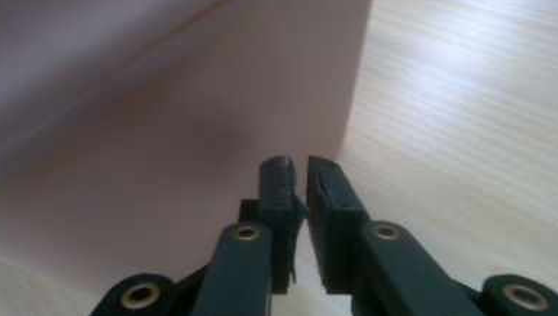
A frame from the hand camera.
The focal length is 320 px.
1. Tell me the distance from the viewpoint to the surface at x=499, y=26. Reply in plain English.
The depth is 26.8 centimetres.
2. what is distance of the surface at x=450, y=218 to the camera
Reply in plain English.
The camera is 17.1 centimetres from the surface at x=450, y=218.
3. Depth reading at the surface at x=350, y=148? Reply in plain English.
Depth: 20.2 centimetres.
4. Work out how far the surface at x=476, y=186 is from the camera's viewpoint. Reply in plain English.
18.2 centimetres.
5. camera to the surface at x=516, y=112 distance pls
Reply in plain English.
Looks like 21.3 centimetres.
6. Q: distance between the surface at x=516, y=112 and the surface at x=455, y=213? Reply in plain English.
The distance is about 9.5 centimetres.
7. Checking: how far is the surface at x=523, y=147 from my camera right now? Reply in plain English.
About 19.6 centimetres.
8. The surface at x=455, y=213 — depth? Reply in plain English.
Somewhere near 17.2 centimetres.
